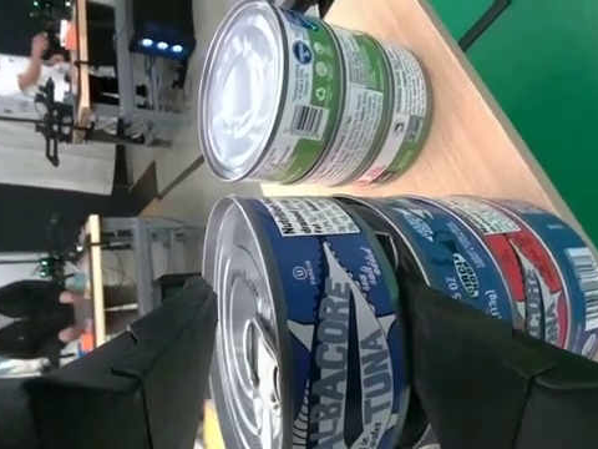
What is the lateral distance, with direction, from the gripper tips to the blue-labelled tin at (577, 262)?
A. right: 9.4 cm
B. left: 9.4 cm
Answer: A. right: 9.4 cm
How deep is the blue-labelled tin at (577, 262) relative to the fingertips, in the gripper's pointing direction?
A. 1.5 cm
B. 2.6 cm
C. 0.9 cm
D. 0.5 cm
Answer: B. 2.6 cm
